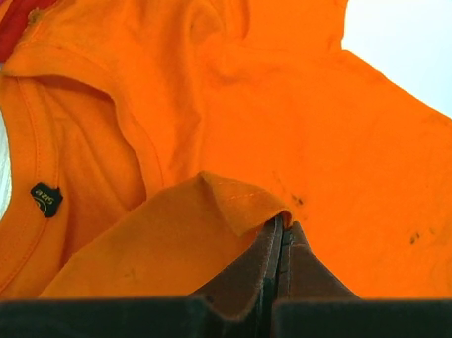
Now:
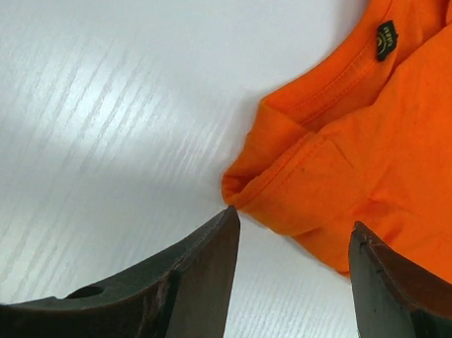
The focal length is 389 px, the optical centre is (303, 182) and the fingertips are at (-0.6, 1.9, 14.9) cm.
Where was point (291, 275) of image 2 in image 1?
out of view
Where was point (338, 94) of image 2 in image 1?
[16, 264]
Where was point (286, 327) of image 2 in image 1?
out of view
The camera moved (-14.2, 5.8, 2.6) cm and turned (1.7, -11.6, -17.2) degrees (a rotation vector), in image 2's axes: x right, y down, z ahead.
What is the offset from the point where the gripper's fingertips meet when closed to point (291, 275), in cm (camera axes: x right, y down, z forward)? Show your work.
In image 1: out of view, so can't triangulate
Depth ≈ 22.2 cm
Right of the camera = (x − centre x) × depth ÷ focal length = (291 − 303) × 22.2 ÷ 389 = -0.7 cm
Down from the camera = (y − centre y) × depth ÷ focal length = (275 − 182) × 22.2 ÷ 389 = 5.3 cm
From the fingertips = (right, down, depth) − fingertips = (-0.7, 5.3, 22.2) − (-0.6, 1.9, 14.9) = (-0.1, 3.4, 7.3) cm
Between the fingers? no
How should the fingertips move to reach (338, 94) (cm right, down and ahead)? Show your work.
In image 1: (16, 264)
Lens distortion: small
Corrected for the turn = (16, 264) rotated by (-1.7, 11.6, 17.2) degrees = (110, 198)
Shift in x = 110 − 338 = -228 px
Pixels from centre = 110 − 303 = -193 px
Depth = (focal length × move right − pixels from centre × move ahead) ÷ shift = (389 × (-14.2) − (-193) × 2.6) ÷ (-228) = (-5523.8 − (-501.8)) ÷ (-228) = -5022 ÷ (-228) = 22.0 cm
Right of the camera = (x − centre x) × depth ÷ focal length = (338 − 303) × 22.0 ÷ 389 = 2.0 cm
Down from the camera = (y − centre y) × depth ÷ focal length = (94 − 182) × 22.0 ÷ 389 = -5.0 cm
From the fingertips = (right, down, depth) − fingertips = (2.0, -5.0, 22.0) − (-0.6, 1.9, 14.9) = (2.6, -6.9, 7.1) cm
Between the fingers? no
